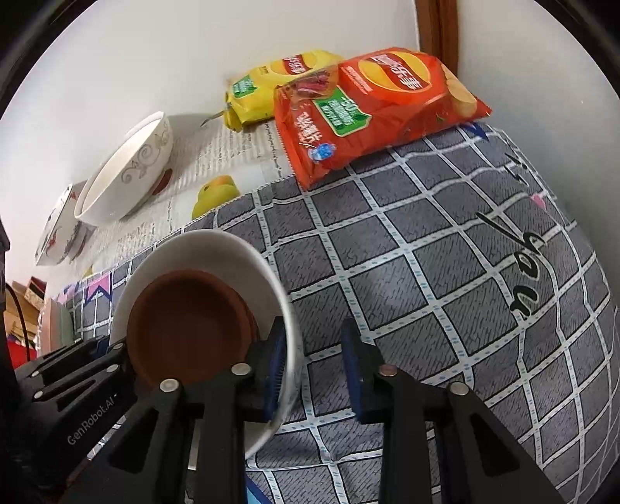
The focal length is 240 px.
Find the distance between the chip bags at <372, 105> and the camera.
Maybe 14.9 cm.

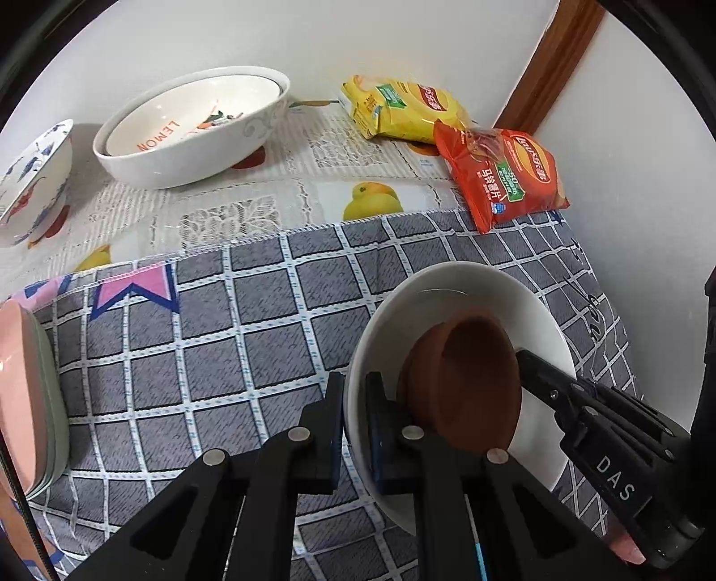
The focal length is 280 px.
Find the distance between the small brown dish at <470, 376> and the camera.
Maybe 12.3 cm.

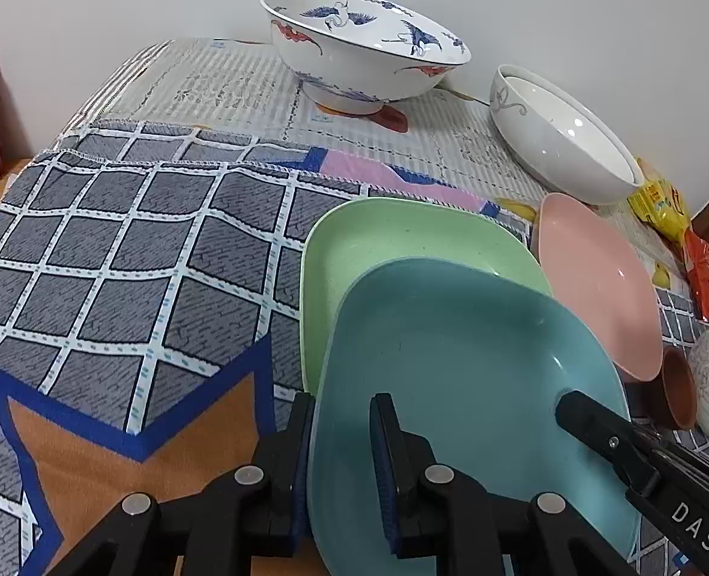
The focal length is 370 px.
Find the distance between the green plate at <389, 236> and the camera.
Maybe 19.0 cm.

